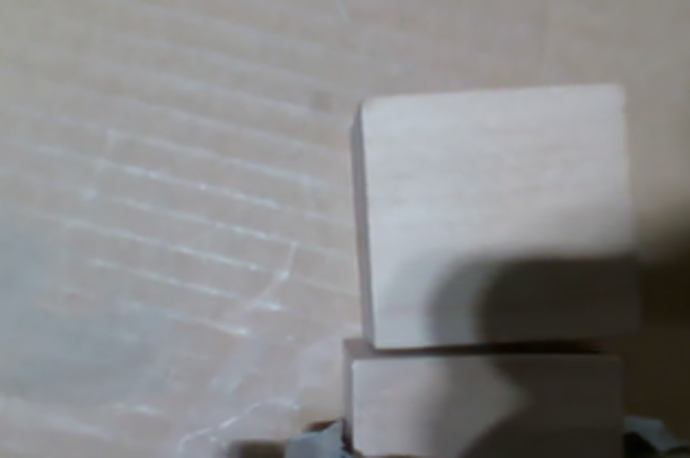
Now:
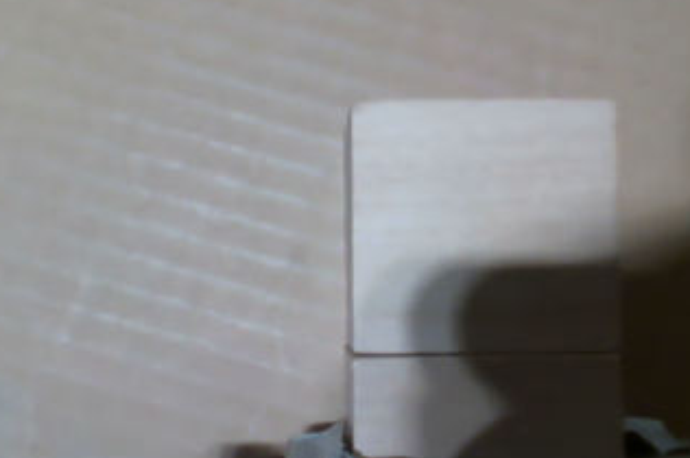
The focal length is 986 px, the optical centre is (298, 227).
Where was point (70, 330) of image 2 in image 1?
[96, 183]
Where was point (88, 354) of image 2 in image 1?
[114, 206]
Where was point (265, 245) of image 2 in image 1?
[283, 93]
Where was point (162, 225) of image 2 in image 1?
[181, 78]
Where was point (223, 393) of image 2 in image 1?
[248, 239]
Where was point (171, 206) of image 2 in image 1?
[189, 59]
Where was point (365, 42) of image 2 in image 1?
out of view
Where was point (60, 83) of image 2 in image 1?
out of view
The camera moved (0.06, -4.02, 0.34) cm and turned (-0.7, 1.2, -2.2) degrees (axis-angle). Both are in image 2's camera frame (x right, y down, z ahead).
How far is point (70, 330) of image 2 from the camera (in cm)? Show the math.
Same point in image 1: (96, 183)
Lens distortion: small
Without the rotation = (96, 183) rotated by (0.7, -1.2, 2.2) degrees = (76, 163)
Disparity in y = 163 - 330 = -167 px
Pixels from centre = 163 - 227 = -64 px
Depth = (focal length * move down - pixels from centre * move ahead) / disparity = (986 * (-4.02) - (-64) * 0.34) / (-167) = (-3963.72 - (-21.76)) / (-167) = -3941.96 / (-167) = 23.6 cm
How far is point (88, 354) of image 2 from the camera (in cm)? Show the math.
Same point in image 1: (114, 206)
Lens distortion: small
Without the rotation = (114, 206) rotated by (0.7, -1.2, 2.2) degrees = (94, 186)
Disparity in y = 186 - 354 = -168 px
Pixels from centre = 186 - 227 = -41 px
Depth = (focal length * move down - pixels from centre * move ahead) / disparity = (986 * (-4.02) - (-41) * 0.34) / (-168) = (-3963.72 - (-13.94)) / (-168) = -3949.78 / (-168) = 23.5 cm
